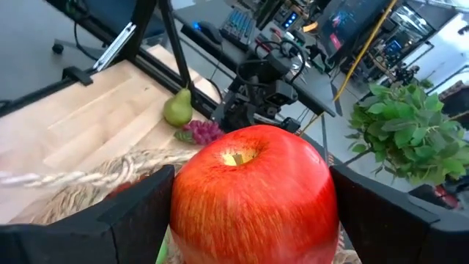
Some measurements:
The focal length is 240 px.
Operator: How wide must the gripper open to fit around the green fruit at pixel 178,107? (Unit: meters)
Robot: 0.07 meters
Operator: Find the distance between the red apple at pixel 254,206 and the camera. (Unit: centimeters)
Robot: 8 centimeters
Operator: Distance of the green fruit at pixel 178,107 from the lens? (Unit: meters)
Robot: 0.59 meters
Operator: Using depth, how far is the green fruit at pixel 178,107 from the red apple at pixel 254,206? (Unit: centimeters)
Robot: 54 centimeters
